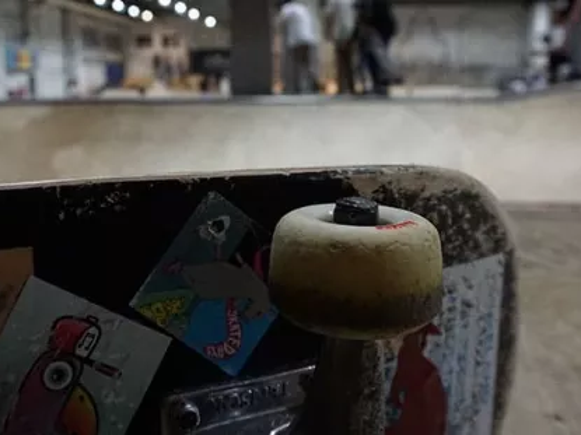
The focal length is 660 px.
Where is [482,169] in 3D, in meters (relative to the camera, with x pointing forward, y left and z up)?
(4.18, -1.18, 0.29)

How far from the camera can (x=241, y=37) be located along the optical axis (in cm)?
745

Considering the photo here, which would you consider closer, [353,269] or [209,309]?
[353,269]

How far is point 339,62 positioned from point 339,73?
0.35 metres

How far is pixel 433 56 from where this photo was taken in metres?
22.8

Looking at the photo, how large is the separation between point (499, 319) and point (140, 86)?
510 inches

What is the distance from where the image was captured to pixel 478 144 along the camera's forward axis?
4.54 m

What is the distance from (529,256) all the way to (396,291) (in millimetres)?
2232

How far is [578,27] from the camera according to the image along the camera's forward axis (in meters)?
11.2

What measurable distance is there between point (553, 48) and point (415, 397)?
1362 cm

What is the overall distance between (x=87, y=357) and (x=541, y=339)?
1566 mm

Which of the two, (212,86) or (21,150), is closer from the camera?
(21,150)

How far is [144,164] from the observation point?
4350mm

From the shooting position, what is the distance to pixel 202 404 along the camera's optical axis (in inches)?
36.3

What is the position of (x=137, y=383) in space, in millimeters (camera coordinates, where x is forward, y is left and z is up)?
(901, 211, -231)

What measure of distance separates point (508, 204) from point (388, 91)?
463 centimetres

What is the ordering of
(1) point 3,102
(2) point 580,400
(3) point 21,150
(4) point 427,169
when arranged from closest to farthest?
(4) point 427,169
(2) point 580,400
(3) point 21,150
(1) point 3,102

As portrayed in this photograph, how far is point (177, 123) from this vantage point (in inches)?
195

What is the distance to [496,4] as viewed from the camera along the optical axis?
23.3m

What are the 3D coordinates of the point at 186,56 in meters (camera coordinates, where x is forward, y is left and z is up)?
(16.90, 2.68, 4.16)

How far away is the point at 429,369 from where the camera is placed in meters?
1.10

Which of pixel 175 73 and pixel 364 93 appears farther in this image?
pixel 175 73

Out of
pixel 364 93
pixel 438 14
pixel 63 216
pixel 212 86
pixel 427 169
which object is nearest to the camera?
pixel 63 216
